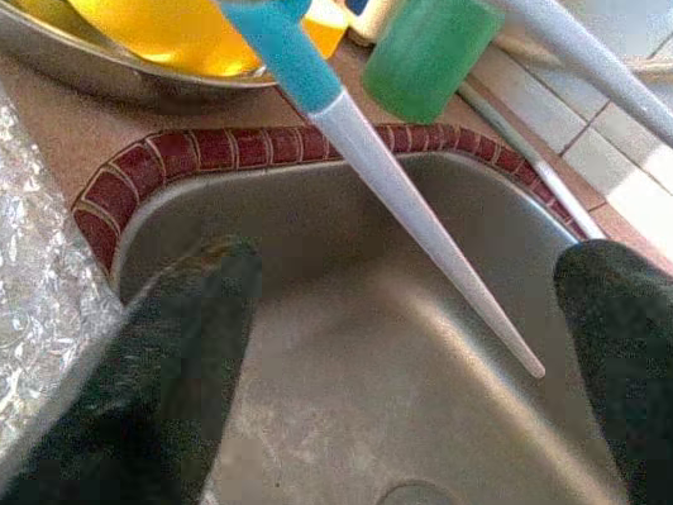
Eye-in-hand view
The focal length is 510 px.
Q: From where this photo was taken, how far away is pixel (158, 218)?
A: 0.201 m
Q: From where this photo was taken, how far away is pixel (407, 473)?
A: 0.339 m
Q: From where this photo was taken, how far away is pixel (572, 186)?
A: 0.398 m
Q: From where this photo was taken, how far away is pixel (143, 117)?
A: 0.205 m
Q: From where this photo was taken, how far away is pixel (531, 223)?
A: 0.372 m
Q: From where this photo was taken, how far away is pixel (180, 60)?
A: 0.210 m
